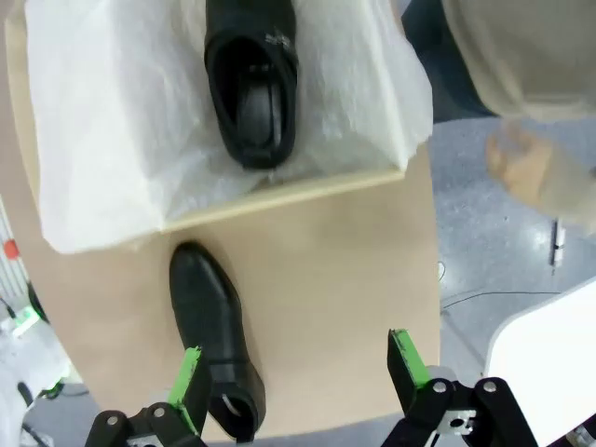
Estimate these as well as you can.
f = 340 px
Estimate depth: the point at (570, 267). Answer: I'd say 121.1 cm.
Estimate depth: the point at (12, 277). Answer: I'd say 52.4 cm.
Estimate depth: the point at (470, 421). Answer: I'd say 8.3 cm.
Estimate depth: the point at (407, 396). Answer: I'd say 10.2 cm.
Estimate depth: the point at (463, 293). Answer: I'd say 134.5 cm.
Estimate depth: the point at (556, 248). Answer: I'd say 119.6 cm.
